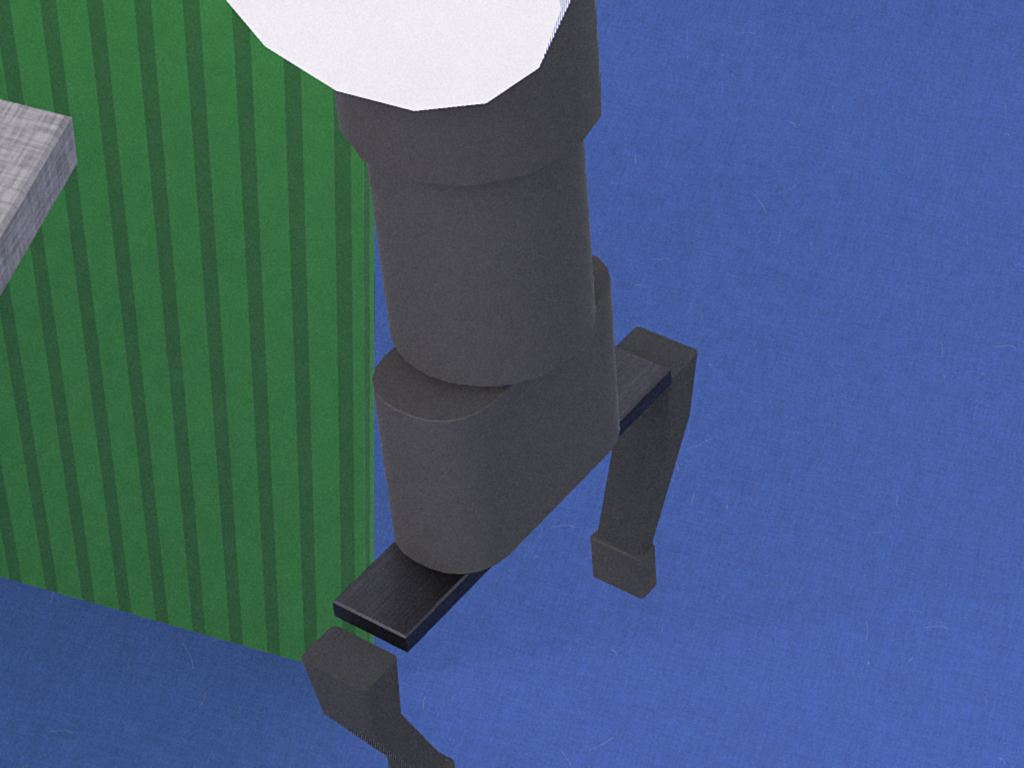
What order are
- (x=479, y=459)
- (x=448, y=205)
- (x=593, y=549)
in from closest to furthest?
(x=448, y=205) → (x=479, y=459) → (x=593, y=549)

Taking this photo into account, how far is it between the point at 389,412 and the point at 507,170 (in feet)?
0.26

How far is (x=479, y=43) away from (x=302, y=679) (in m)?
1.42

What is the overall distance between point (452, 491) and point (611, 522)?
119mm

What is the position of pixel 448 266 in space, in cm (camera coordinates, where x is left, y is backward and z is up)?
(1.5, -60.7, 2.7)

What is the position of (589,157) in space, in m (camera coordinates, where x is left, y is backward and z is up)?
(-0.067, -2.278, 0.195)

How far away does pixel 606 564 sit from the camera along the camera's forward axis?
758mm

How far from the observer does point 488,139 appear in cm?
57.7

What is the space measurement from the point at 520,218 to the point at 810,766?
1355 mm

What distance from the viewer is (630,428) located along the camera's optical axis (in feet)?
2.43

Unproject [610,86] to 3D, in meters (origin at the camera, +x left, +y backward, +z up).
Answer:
(-0.087, -2.335, 0.263)

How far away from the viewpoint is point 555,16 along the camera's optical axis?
1.738 ft

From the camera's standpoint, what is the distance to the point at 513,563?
200.3cm

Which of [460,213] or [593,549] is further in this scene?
[593,549]

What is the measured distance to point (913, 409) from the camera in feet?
6.94

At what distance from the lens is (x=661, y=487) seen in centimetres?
74.3

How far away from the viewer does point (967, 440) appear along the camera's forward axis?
2.10 m

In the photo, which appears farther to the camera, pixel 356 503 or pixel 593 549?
pixel 356 503

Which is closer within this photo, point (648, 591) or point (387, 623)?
point (387, 623)

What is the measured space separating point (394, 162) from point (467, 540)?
0.364 ft

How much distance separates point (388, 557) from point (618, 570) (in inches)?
4.29

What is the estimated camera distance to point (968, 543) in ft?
6.67

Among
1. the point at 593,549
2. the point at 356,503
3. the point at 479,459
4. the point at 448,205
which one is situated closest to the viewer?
the point at 448,205
